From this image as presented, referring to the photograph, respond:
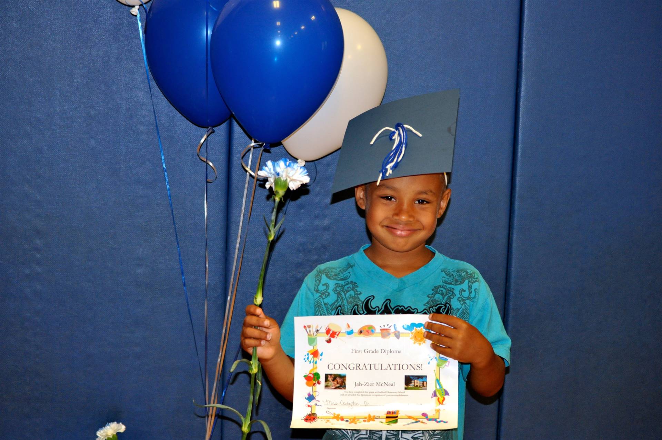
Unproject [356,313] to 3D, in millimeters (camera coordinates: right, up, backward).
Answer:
(63, -230, -1345)

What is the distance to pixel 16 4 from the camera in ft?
4.97

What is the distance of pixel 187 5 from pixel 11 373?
1.18 meters

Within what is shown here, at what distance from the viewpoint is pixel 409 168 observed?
1.20m

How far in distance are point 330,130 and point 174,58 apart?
0.42 meters

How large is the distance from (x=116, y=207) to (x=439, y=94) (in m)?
0.98

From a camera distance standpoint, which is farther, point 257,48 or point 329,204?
point 329,204

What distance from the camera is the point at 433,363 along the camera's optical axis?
4.08ft

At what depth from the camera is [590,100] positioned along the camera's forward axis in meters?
1.71

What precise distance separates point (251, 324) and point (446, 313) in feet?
1.54

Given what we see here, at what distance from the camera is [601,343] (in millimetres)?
1791

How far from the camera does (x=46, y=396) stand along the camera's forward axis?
1627 millimetres

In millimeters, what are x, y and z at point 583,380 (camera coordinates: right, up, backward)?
(830, -526, -1794)

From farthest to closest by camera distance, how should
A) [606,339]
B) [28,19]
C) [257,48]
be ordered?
[606,339]
[28,19]
[257,48]

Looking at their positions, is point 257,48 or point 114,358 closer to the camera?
point 257,48

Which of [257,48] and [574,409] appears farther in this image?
[574,409]

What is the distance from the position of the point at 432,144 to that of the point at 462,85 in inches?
22.5

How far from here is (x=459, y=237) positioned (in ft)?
5.61

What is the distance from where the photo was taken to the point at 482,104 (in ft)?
5.51

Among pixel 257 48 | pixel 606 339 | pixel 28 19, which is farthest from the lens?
pixel 606 339

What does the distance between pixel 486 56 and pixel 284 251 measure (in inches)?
33.6

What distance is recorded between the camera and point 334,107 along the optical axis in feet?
4.53

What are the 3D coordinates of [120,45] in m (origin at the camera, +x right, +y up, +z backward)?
(-0.60, 0.50, -1.55)
